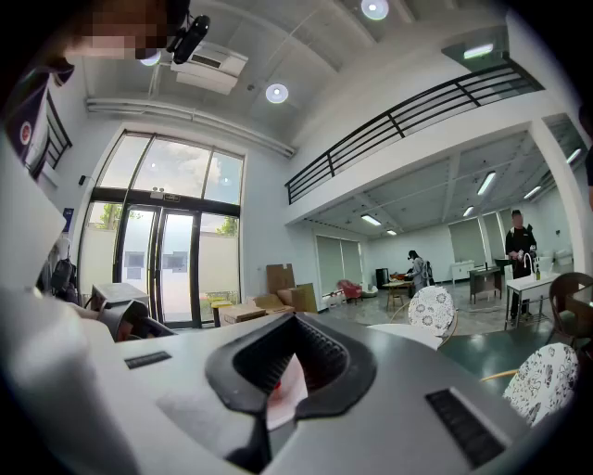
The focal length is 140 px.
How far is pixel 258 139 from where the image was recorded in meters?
3.346

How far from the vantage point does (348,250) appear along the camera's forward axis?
5.571m

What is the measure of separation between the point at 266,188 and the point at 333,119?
245.9 centimetres

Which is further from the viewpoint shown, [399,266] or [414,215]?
[399,266]

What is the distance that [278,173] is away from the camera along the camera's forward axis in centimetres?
383.1

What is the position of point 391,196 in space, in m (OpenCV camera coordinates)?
(2.200, -1.083, 2.809)

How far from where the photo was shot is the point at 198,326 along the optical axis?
84.15 inches

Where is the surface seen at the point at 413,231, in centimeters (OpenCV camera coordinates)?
(481.3, -46.6, 478.2)

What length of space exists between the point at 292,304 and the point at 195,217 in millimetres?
2627

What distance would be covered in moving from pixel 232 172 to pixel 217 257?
221.3cm

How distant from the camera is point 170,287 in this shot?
80.32 inches

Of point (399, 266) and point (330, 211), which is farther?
point (399, 266)

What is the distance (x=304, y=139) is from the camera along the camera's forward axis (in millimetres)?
3525

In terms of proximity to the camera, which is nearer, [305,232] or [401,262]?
[305,232]

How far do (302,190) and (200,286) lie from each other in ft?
10.217

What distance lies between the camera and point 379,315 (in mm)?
2914

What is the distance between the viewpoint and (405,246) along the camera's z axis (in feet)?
16.424

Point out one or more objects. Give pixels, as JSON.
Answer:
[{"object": "plate", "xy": [284, 397]}]
